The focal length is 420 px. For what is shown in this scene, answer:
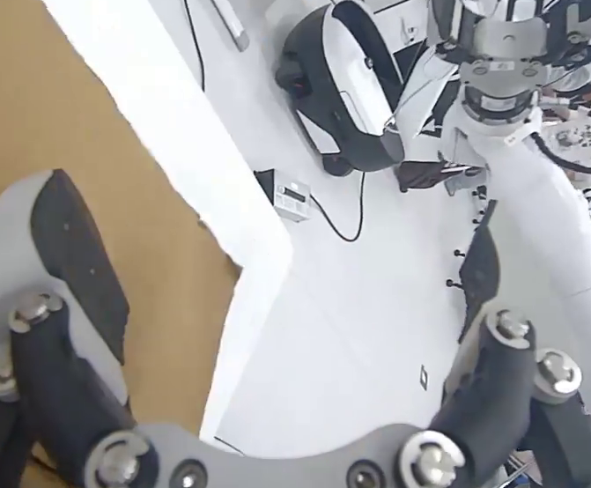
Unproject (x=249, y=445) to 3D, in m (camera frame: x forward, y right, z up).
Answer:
(1.367, -0.142, -0.615)

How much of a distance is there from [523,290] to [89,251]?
0.103 metres

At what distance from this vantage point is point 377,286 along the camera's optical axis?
2.257 meters

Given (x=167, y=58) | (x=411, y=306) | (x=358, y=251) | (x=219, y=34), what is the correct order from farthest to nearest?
(x=411, y=306) > (x=358, y=251) > (x=219, y=34) > (x=167, y=58)

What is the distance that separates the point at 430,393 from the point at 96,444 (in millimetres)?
2986

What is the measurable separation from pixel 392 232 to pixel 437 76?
3.715 feet

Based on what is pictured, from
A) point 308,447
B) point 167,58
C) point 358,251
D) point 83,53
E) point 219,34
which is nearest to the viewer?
point 83,53

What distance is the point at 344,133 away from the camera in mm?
1626

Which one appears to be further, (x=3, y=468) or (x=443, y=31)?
(x=443, y=31)

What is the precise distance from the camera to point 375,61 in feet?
5.566

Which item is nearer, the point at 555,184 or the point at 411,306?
the point at 555,184

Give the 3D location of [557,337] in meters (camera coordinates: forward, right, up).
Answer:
(0.090, 0.054, -0.019)

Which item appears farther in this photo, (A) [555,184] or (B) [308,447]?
(B) [308,447]

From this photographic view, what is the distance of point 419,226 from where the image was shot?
2961 mm

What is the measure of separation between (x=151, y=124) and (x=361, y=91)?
4.403 feet

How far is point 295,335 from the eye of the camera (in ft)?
5.279

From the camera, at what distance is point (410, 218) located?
2.825 metres

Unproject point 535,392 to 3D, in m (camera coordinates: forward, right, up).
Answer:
(0.086, 0.046, -0.028)

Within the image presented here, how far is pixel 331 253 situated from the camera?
1885mm

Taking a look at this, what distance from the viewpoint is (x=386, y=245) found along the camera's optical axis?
2420mm

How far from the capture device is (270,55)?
5.201ft

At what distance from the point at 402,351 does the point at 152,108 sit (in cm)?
235.2
